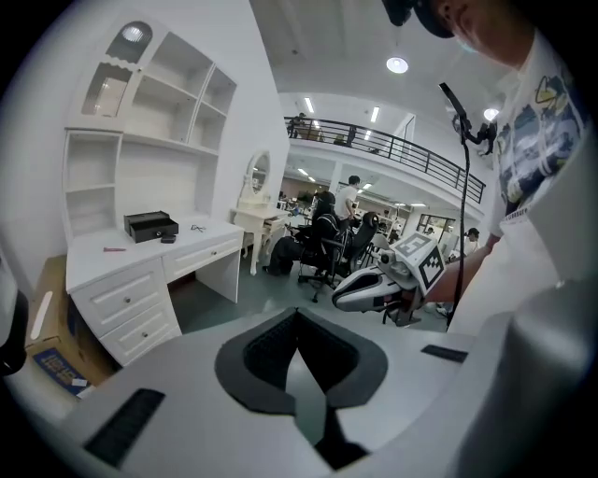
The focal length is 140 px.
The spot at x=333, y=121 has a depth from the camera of 3.53 metres.
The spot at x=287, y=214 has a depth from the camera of 2.24 metres.
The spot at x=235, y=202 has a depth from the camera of 1.66 metres.
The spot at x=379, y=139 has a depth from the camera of 3.40 metres.
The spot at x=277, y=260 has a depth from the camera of 1.79 metres.
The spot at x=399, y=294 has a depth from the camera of 0.18 metres.
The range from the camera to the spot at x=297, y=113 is 3.78 metres.
